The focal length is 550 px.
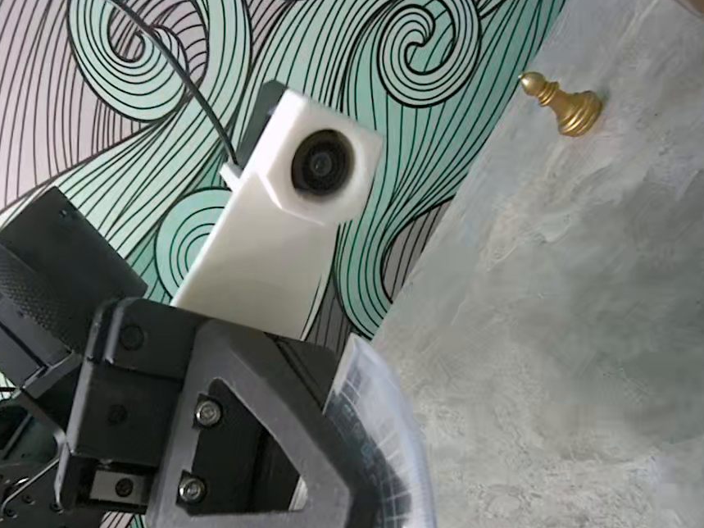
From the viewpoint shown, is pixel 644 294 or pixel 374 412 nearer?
pixel 374 412

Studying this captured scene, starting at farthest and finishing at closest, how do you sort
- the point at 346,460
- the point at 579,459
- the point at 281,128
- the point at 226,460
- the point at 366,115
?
the point at 366,115
the point at 579,459
the point at 281,128
the point at 226,460
the point at 346,460

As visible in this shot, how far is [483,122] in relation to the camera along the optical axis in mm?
611

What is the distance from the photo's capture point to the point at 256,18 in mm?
554

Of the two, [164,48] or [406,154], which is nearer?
[164,48]

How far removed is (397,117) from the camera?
59.8cm

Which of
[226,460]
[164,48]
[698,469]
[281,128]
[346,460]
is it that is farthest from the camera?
[164,48]

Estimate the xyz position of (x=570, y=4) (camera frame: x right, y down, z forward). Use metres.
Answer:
(0.180, -0.201, 0.537)

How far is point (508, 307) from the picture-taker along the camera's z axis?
0.383 meters

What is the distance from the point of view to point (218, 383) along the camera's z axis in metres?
0.158

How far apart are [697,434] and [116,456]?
0.705ft

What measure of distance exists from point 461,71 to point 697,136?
32.2cm

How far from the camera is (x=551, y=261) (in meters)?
0.364

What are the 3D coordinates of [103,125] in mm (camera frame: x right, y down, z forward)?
(-254, -131, 551)

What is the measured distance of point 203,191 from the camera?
0.585 m

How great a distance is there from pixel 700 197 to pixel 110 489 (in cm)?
28.0

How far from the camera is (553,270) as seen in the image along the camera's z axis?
35.9 cm

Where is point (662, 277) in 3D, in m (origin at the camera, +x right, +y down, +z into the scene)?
(0.139, 0.008, 0.280)

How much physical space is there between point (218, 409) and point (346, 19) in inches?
19.08

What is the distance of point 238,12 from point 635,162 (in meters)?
0.379

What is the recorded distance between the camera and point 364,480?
11.5 cm

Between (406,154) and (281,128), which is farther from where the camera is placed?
(406,154)

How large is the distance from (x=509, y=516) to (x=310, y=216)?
19.0 cm
